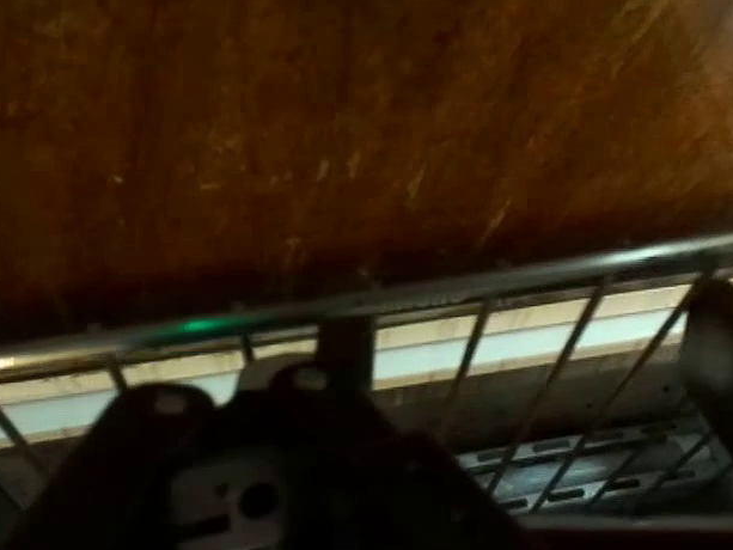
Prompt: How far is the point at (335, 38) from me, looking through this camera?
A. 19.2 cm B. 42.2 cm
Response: A.

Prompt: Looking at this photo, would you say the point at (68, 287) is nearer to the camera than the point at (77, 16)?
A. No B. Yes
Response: A.

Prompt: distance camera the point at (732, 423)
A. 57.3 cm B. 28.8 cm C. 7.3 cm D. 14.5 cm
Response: D.

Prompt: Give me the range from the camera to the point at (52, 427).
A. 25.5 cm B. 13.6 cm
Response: A.

